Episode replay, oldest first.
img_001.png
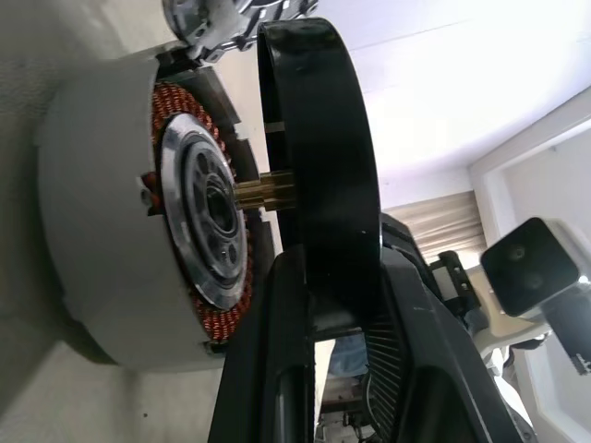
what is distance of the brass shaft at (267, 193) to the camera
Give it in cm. 8.6
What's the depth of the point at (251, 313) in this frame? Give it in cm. 7.2
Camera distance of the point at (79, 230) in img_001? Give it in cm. 7.0
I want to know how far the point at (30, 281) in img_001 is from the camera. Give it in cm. 7.1
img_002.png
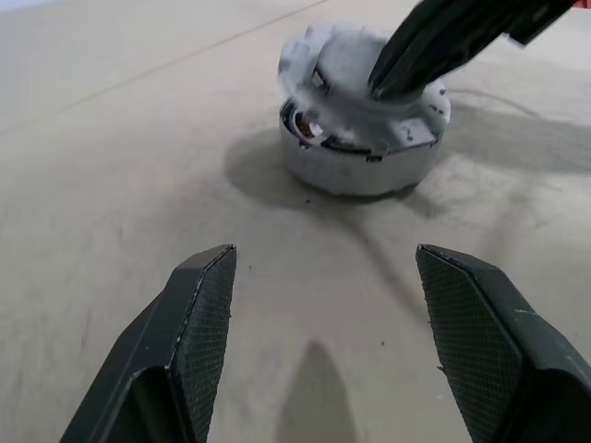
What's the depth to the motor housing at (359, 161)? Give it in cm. 17.3
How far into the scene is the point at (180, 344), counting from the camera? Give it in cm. 6.2
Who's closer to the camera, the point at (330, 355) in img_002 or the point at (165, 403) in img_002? point at (165, 403) in img_002
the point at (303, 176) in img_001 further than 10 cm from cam no
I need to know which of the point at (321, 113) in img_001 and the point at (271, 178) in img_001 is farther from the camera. point at (271, 178) in img_001
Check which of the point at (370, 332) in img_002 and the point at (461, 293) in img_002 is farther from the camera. point at (370, 332) in img_002
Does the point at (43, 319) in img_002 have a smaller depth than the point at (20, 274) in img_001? no
